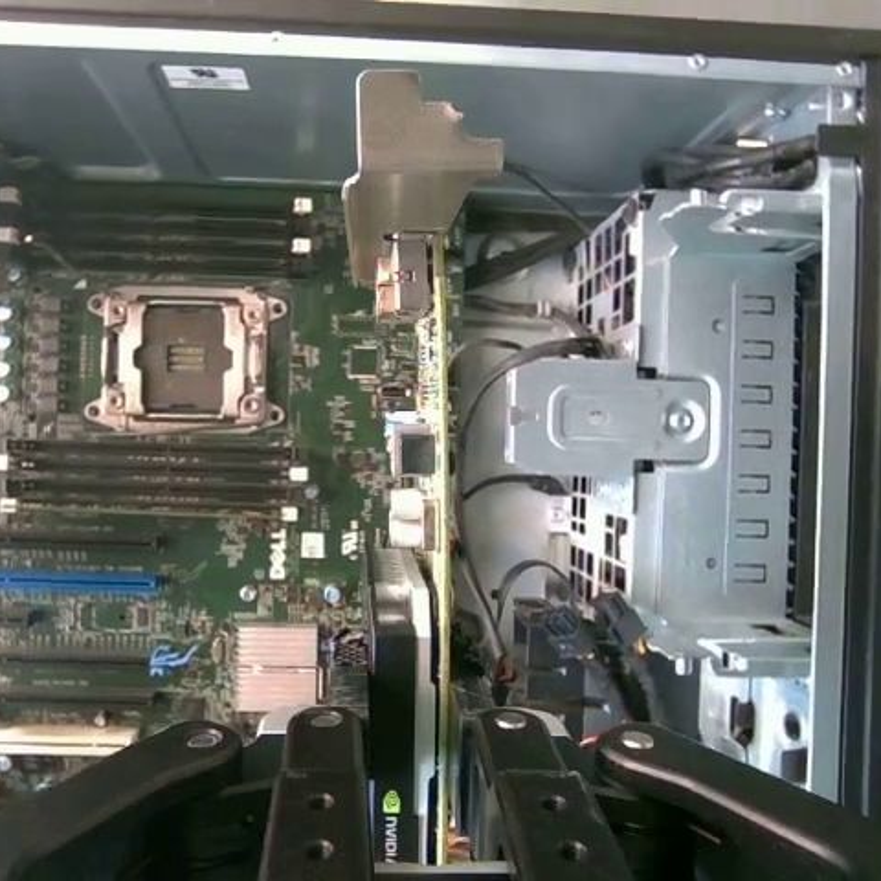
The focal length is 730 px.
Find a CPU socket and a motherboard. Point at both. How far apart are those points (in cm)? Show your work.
CPU socket: at (184, 349), depth ≈ 37.3 cm
Motherboard: at (173, 423), depth ≈ 37.2 cm
Difference in the image plane ≈ 3.8 cm
Depth difference = 37.3 - 37.2 = 0.1 cm
Straight-line distance = √(difference in the image plane² + depth difference²) = √(3.8² + 0.1²) = 3.8 cm
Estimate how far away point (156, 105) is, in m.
0.292
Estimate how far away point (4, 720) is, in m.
0.370
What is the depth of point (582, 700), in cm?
30.8
